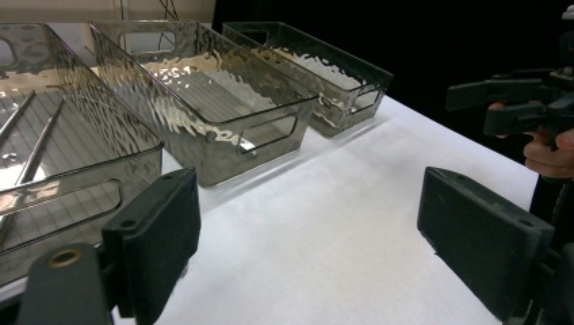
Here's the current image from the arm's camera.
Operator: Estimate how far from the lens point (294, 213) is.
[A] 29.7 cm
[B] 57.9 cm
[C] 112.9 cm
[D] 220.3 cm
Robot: [A] 29.7 cm
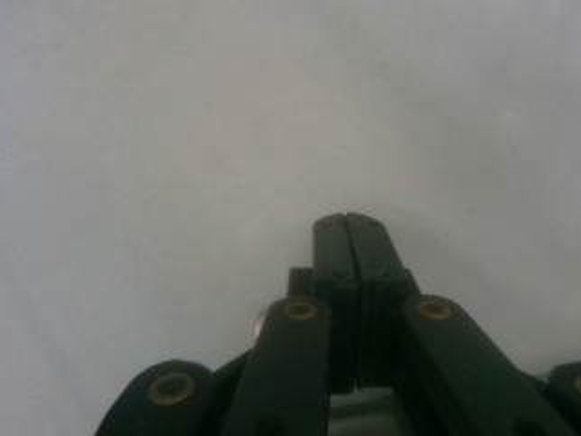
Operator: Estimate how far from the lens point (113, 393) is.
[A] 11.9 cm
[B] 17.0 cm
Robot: [A] 11.9 cm
